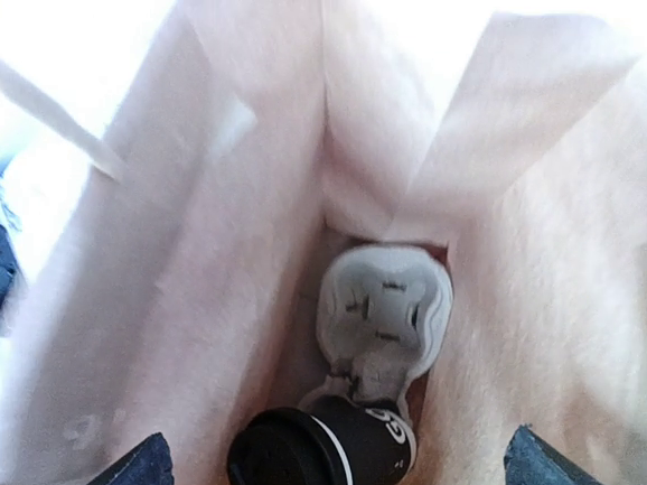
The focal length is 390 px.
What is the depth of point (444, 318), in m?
0.268
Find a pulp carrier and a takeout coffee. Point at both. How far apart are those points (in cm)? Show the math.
Pulp carrier: at (384, 315), depth ≈ 29.8 cm
Takeout coffee: at (324, 459), depth ≈ 18.5 cm
Offset in the image plane ≈ 7.7 cm
Depth offset = 29.8 - 18.5 = 11.3 cm
Straight-line distance = sqrt(offset in the image plane^2 + depth offset^2) = sqrt(7.7^2 + 11.3^2) = 13.7 cm
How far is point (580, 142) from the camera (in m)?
0.120
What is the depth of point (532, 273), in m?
0.159
